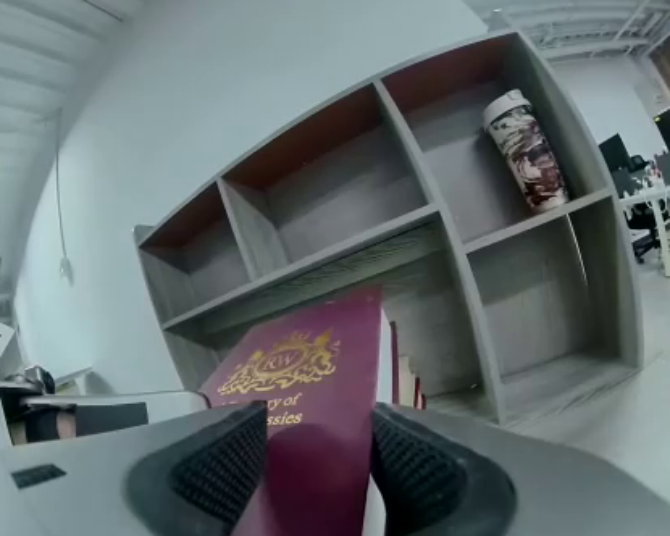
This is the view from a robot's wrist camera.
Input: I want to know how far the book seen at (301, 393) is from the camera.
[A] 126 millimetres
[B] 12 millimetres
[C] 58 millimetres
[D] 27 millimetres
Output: A
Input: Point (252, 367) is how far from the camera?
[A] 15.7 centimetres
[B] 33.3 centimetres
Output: A
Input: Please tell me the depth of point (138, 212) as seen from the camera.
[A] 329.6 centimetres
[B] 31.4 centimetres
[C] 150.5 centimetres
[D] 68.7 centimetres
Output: D
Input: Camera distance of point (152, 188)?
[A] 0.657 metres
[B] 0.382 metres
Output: A
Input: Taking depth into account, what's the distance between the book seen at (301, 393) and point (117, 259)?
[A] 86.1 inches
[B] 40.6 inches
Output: B
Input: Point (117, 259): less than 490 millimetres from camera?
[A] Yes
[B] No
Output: B
